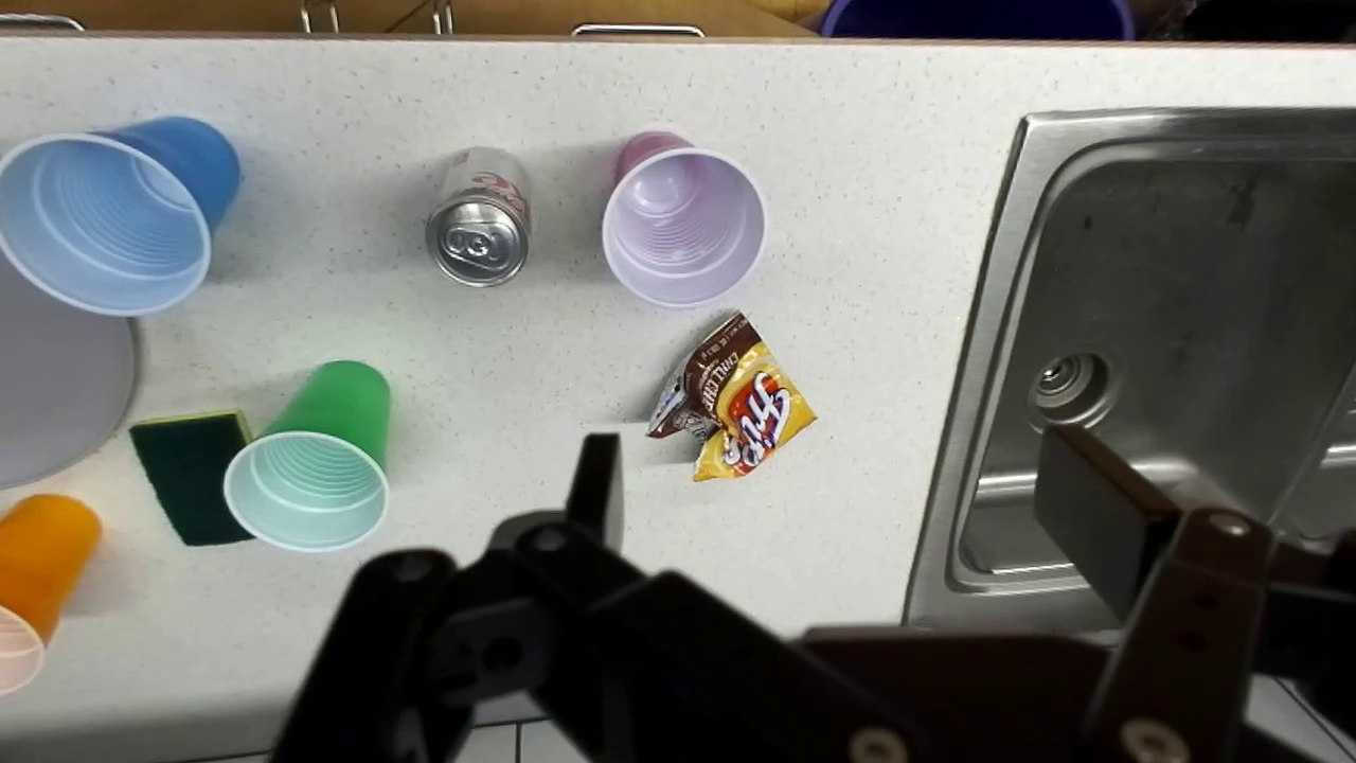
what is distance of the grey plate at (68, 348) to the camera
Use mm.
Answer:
It's about 525 mm away.
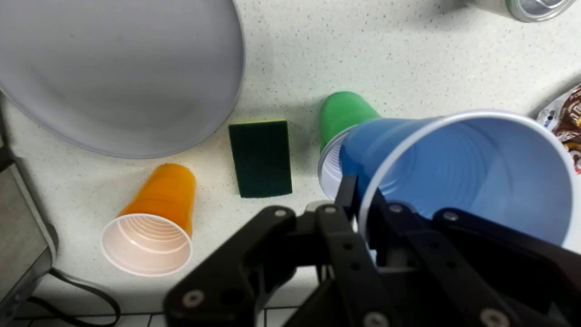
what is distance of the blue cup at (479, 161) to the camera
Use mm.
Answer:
It's about 185 mm away.
